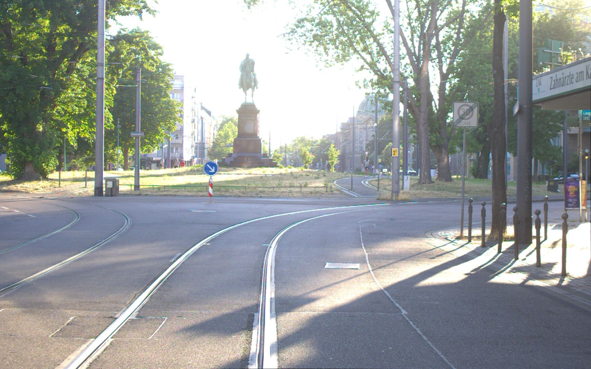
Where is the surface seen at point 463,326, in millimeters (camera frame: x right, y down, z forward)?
(1697, 1452, 10559)

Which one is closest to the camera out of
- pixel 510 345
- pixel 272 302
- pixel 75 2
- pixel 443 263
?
pixel 510 345

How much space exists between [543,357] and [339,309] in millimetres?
3183

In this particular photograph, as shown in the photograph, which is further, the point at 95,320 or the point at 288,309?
the point at 288,309

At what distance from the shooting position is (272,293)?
43.8 feet

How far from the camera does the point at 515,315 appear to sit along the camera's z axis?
11594mm

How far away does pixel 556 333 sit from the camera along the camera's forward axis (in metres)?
10.3

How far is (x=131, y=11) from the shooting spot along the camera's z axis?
61.7m

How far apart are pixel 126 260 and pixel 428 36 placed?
58.7 meters

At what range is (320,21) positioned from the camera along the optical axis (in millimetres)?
58120

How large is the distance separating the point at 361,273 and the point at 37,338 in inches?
276

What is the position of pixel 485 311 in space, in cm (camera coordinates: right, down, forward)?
(215, 145, 1180)

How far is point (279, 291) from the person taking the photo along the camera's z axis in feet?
43.4

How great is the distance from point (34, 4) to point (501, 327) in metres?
50.5

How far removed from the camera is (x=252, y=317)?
11.0 meters

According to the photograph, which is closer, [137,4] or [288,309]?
[288,309]

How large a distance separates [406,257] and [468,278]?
356cm

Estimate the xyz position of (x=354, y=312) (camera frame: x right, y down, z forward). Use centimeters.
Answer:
(66, 142, 1143)

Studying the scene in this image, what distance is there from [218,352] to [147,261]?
27.4ft

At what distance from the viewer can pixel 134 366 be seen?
8.17m

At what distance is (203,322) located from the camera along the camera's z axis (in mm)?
10666

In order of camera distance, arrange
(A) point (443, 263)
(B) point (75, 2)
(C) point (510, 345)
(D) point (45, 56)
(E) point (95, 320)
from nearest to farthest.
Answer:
(C) point (510, 345) → (E) point (95, 320) → (A) point (443, 263) → (B) point (75, 2) → (D) point (45, 56)

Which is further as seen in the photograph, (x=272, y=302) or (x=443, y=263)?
(x=443, y=263)
